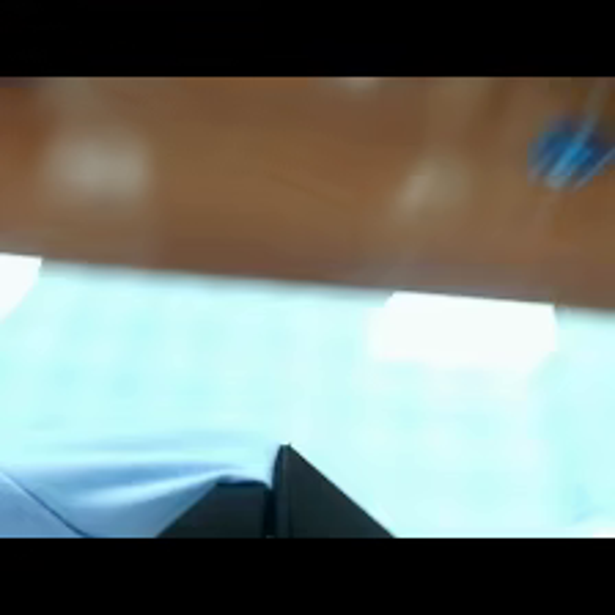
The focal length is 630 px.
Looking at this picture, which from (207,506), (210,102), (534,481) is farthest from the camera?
(210,102)

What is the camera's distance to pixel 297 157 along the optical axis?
0.884 m

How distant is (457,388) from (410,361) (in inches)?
2.36

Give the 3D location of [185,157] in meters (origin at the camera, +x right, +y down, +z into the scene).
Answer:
(-0.114, -0.256, 0.875)

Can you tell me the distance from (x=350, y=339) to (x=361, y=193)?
0.767 ft

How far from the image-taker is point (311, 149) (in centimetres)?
89.2

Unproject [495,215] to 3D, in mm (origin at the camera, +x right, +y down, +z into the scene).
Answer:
(308, -170, 848)

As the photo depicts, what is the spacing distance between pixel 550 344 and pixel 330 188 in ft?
1.138

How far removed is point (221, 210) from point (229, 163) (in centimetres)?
8.5

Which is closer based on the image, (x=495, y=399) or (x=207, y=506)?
(x=207, y=506)

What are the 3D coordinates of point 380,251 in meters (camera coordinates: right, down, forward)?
(0.146, -0.117, 0.811)

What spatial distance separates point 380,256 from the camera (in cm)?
80.7

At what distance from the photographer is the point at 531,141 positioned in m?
0.918

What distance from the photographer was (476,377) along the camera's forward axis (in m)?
0.718

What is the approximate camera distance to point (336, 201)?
0.849 metres

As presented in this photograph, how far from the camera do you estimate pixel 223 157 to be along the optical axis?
87.8cm

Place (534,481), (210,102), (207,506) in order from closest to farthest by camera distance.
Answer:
(207,506) → (534,481) → (210,102)

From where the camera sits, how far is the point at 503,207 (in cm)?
85.7

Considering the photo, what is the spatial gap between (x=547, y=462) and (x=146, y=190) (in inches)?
23.24

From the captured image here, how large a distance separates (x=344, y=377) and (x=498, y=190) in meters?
0.376

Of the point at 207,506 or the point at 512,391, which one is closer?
the point at 207,506

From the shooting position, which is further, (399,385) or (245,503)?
(399,385)

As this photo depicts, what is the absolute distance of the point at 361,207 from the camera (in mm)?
846
